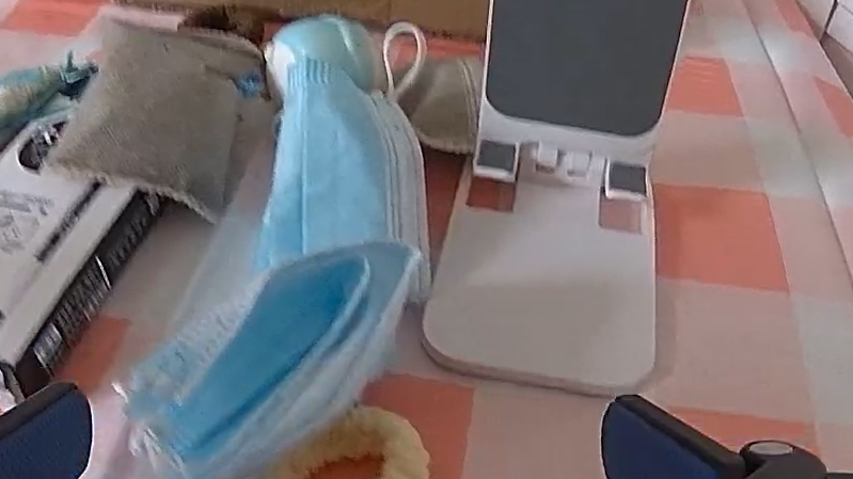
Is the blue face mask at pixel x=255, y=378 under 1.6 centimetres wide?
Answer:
no
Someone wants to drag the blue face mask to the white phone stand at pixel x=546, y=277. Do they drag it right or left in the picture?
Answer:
right
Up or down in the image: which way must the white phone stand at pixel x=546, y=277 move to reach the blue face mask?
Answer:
down
